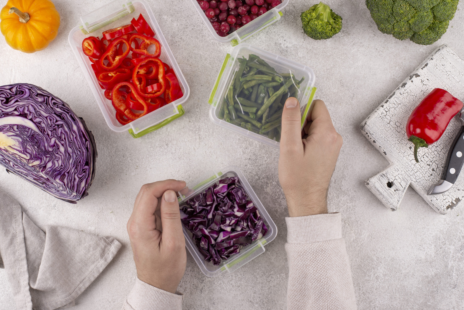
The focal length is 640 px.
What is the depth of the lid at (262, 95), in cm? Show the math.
Endpoints: (219, 73), (308, 109)
Real span ≈ 12.8 cm
Apparent span = √((308 - 219)² + (109 - 73)²) = 96 px
Depth = focal length × real span / apparent span = 640 × 12.8 / 96 = 85.3 cm
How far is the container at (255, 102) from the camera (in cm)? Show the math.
Endpoints: (219, 74), (307, 110)
Real span ≈ 12.7 cm
Apparent span = √((307 - 219)² + (110 - 74)²) = 95 px
Depth = focal length × real span / apparent span = 640 × 12.7 / 95 = 85.6 cm
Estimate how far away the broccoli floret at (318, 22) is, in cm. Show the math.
Endpoints: (301, 20), (341, 20)
Real span ≈ 5.5 cm
Apparent span = 341 - 301 = 40 px
Depth = focal length × real span / apparent span = 640 × 5.5 / 40 = 88.0 cm
